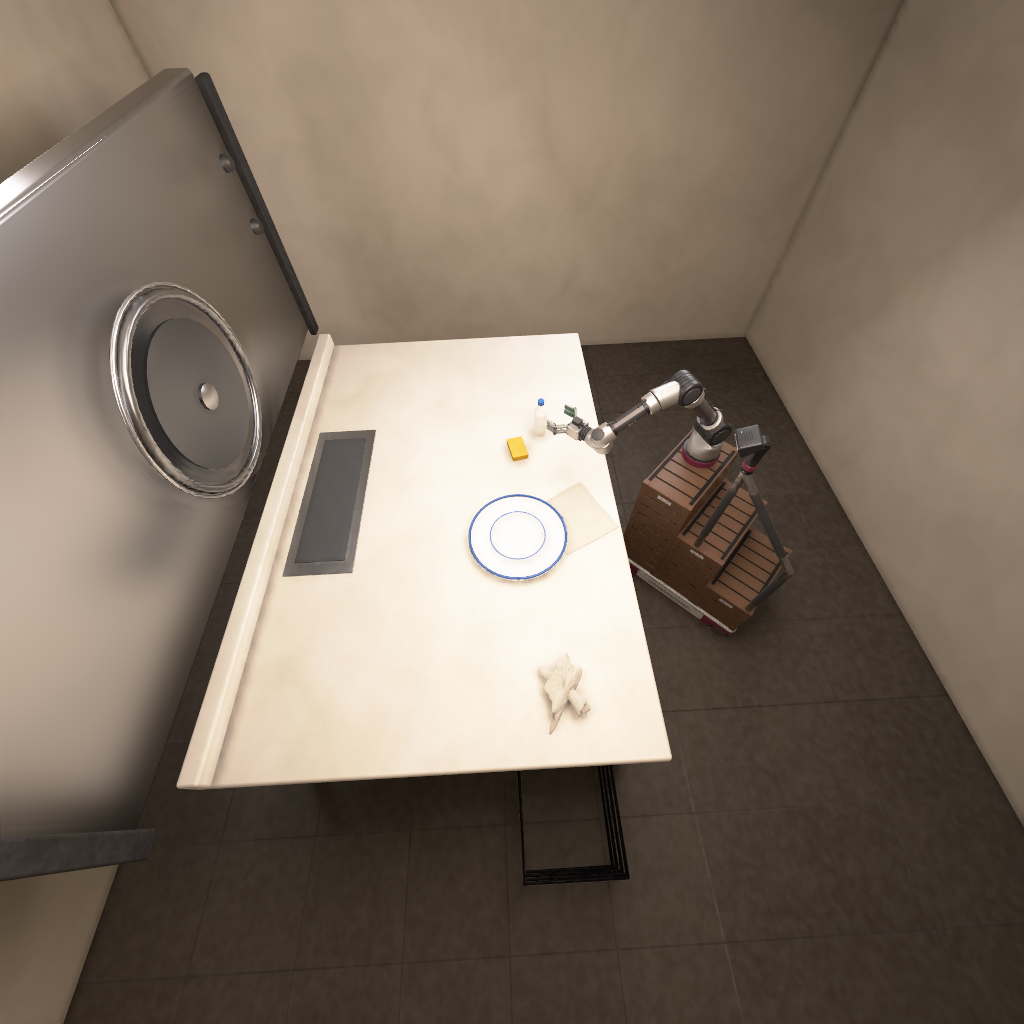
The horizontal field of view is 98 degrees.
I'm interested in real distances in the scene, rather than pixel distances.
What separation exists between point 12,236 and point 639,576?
281.6 centimetres

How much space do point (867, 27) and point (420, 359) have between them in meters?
3.125

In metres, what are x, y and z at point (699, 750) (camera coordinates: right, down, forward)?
(0.956, 1.216, 2.244)

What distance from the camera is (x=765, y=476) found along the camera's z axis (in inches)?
126.02

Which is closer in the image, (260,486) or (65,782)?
(65,782)

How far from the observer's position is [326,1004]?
5.832ft

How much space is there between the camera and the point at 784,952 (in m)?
1.829

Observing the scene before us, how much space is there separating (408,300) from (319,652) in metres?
3.022

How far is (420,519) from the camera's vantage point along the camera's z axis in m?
2.019

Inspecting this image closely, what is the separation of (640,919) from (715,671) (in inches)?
46.59

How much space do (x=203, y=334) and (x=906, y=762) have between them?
12.275 feet

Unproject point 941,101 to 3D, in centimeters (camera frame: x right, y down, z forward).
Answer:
(217.3, -207.7, 222.7)

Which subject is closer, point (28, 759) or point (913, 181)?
point (28, 759)

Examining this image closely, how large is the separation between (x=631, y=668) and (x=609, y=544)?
0.527m

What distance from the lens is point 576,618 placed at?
1.742 metres

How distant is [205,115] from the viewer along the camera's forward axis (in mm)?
1910

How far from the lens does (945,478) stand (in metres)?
2.314

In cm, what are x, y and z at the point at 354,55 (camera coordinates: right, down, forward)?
(-88.0, -255.2, 246.1)

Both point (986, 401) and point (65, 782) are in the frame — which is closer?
point (65, 782)

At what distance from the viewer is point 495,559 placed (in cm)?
188.2

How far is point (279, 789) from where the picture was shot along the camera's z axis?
2.193 metres

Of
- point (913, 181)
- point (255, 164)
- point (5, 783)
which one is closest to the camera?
point (5, 783)

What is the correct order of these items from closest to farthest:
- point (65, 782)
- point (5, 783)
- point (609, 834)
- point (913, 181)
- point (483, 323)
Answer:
point (5, 783)
point (65, 782)
point (609, 834)
point (913, 181)
point (483, 323)
